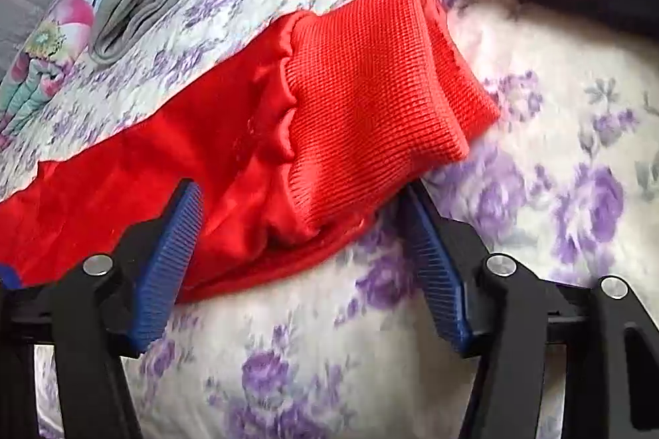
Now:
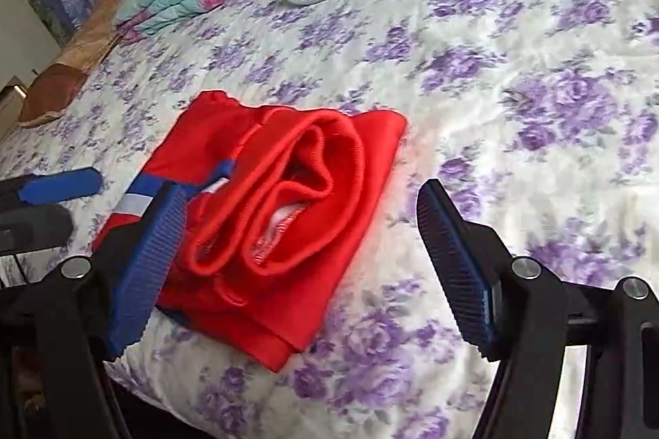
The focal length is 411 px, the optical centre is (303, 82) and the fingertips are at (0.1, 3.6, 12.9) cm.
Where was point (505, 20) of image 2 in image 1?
[235, 9]
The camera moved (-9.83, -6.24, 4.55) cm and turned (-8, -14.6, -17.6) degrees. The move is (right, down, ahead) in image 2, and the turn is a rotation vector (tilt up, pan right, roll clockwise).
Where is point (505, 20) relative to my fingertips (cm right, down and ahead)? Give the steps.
Same point in image 1: (235, 9)
Lens distortion: too large to triangulate
Depth by eye: about 27.9 cm
Right of the camera: about 15.2 cm
Down from the camera: about -4.6 cm
From the fingertips = (right, down, depth) - fingertips = (15.2, -4.6, 27.9) - (0.1, 3.6, 12.9) = (15.1, -8.2, 15.0) cm
Between the fingers? no
